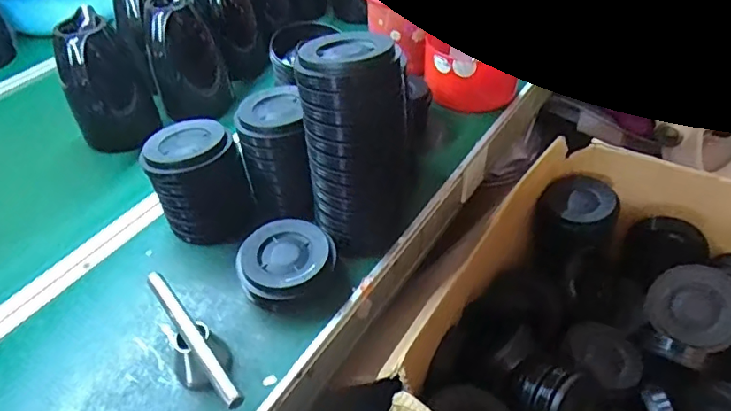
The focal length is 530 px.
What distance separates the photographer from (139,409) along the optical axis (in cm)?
57.4

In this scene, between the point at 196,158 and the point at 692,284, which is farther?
the point at 692,284

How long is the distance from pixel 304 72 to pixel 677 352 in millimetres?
655

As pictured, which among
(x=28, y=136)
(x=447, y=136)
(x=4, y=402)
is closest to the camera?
(x=4, y=402)

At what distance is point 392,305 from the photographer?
34.66 inches

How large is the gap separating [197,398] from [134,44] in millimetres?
643

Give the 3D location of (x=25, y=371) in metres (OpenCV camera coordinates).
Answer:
(-0.394, 0.192, 0.618)

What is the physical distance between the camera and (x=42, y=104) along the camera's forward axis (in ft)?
3.38

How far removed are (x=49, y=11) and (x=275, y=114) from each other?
36.08 inches

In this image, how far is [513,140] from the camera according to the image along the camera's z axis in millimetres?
1295

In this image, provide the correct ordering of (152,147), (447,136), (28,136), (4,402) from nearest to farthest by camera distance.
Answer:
(4,402) → (152,147) → (447,136) → (28,136)

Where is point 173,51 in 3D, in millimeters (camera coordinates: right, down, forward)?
(-326, -260, 903)

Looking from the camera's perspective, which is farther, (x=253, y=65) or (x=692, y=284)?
(x=253, y=65)

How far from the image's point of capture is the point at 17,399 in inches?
23.38

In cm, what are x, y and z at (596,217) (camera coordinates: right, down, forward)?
(37.9, 2.0, 87.4)

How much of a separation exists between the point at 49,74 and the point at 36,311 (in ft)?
1.94

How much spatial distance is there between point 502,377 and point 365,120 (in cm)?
39.8

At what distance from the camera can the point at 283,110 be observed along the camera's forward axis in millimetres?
738

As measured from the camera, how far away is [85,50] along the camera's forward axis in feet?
2.73

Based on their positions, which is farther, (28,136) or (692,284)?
(28,136)

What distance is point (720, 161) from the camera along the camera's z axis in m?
1.40

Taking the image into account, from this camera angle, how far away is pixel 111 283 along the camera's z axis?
0.69 m

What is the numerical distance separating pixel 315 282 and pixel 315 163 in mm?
153
